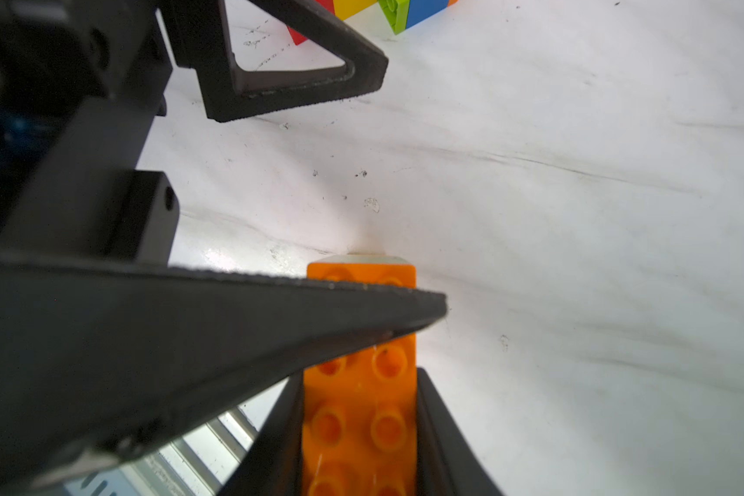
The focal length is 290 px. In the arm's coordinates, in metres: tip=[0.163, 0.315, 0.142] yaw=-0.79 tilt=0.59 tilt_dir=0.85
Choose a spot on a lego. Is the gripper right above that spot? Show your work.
Lego: at (360, 389)
Spot straight below the gripper: (360, 390)
Error right in the image: about 0.001 m
Error up in the image: about 0.007 m
Image right, in the arm's axes = (cos(yaw), sin(yaw)) = (cos(-0.79), sin(-0.79)) = (0.704, -0.710)
Image up, in the arm's axes = (-sin(yaw), cos(yaw)) = (0.710, 0.704)
Move = error right * image right + error up * image up = 0.001 * (0.704, -0.710) + 0.007 * (0.710, 0.704) = (0.006, 0.004) m
Target = tip + move = (0.163, 0.315) + (0.006, 0.004) = (0.169, 0.319) m
Length of the move = sqrt(0.006^2 + 0.004^2) = 0.007 m
Lined up (within 0.02 m)? 0.007 < 0.02, so yes
